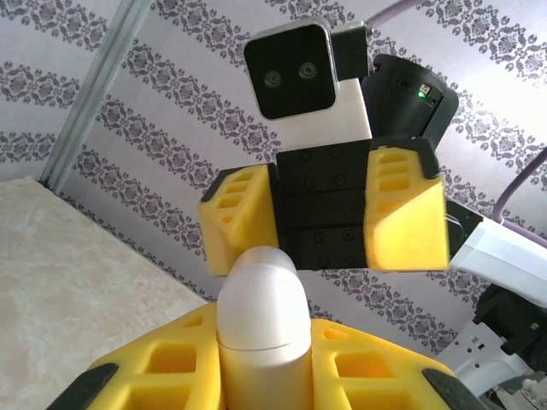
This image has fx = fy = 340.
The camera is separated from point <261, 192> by 0.153 metres.
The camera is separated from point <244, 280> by 0.076 metres.
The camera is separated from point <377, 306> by 0.742 metres.
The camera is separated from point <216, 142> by 0.723 metres.
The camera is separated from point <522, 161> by 0.634 metres.
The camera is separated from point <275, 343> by 0.068 metres.
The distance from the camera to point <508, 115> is 0.622 metres.
